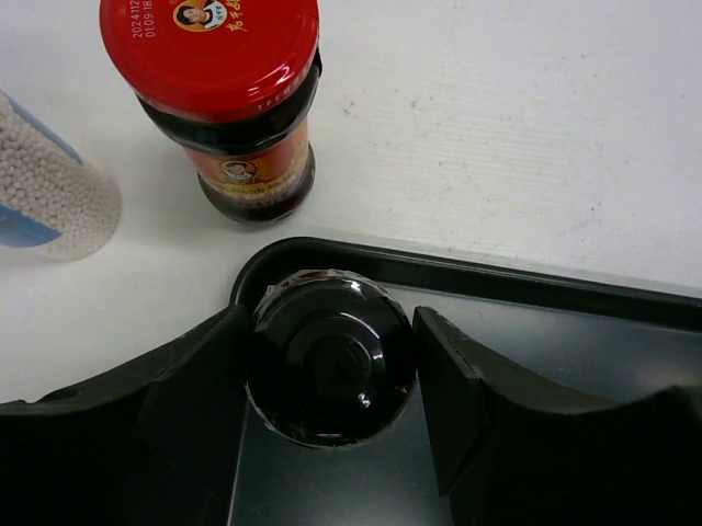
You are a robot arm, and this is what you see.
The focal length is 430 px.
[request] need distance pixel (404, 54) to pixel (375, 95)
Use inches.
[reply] Roughly 1.5 in
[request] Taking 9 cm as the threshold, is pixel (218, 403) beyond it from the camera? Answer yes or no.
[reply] Yes
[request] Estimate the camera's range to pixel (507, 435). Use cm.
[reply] Roughly 6.3 cm
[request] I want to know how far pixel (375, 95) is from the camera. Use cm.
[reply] Roughly 27.5 cm
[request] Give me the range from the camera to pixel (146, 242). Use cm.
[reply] Roughly 24.9 cm
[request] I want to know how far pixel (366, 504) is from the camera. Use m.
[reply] Roughly 0.234 m
